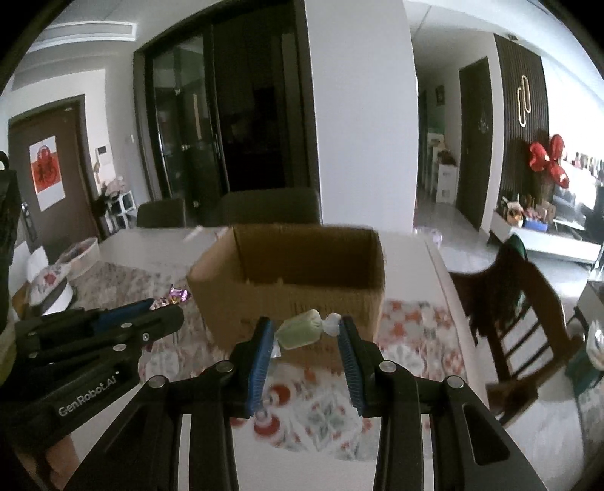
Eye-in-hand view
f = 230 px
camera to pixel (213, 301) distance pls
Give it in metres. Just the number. 0.263
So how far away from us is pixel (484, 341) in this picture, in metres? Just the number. 0.483
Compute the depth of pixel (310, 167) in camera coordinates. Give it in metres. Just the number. 1.321
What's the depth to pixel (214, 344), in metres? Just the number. 0.348
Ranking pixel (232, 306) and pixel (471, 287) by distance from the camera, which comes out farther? pixel (471, 287)
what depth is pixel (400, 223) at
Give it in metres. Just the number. 1.383
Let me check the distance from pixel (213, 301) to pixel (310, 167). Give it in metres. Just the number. 1.228
